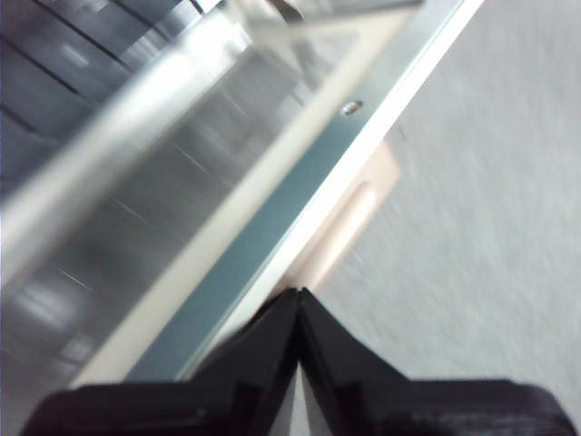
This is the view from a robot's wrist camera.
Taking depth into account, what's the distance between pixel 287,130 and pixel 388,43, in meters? 0.046 m
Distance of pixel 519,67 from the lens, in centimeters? 34.3 cm
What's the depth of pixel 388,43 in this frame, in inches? 5.6 in
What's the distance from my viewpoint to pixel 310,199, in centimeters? 11.4 cm
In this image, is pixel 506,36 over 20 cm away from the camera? Yes
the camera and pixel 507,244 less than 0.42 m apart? Yes
